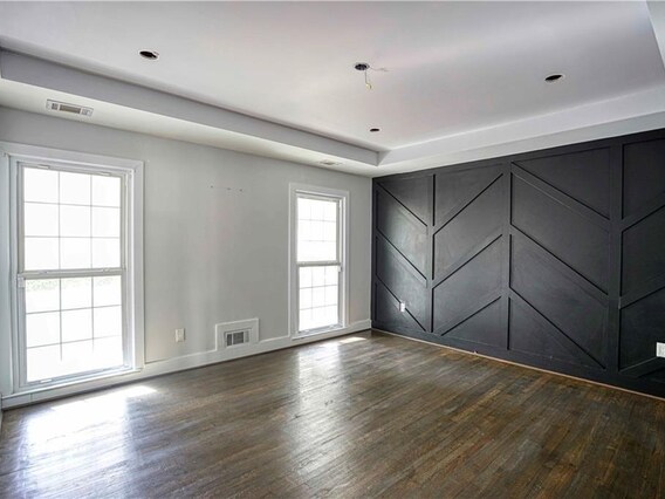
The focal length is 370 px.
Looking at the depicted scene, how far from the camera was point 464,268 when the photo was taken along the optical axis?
489 centimetres

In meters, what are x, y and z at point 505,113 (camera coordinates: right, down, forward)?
(1.68, -1.33, 3.65)

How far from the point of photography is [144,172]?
12.2 feet

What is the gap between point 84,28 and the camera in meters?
2.22

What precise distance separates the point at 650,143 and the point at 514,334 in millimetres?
2335

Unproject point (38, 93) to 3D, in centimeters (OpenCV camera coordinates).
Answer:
(-215, -114, 269)

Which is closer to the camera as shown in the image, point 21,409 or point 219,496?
point 219,496

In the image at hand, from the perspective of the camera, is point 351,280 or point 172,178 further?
point 351,280

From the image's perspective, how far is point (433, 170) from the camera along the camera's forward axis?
17.2 ft

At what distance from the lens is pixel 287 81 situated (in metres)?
2.94

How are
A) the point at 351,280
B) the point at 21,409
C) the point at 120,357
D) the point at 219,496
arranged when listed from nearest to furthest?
the point at 219,496 < the point at 21,409 < the point at 120,357 < the point at 351,280

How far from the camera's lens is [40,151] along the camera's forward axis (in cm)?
311

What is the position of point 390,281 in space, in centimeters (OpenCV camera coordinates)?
(90, 50, 580)

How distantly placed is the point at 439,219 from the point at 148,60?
3884 millimetres

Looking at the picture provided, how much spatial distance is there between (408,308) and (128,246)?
379 cm

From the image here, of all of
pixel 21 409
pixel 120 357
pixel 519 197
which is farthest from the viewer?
pixel 519 197

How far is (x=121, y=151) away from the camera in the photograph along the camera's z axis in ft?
11.7

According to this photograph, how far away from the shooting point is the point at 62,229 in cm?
330

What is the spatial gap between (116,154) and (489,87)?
11.2 ft

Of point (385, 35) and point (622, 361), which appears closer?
point (385, 35)

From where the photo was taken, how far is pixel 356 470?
2.28 meters

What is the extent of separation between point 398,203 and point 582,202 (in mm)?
2391

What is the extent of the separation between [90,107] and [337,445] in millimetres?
3211
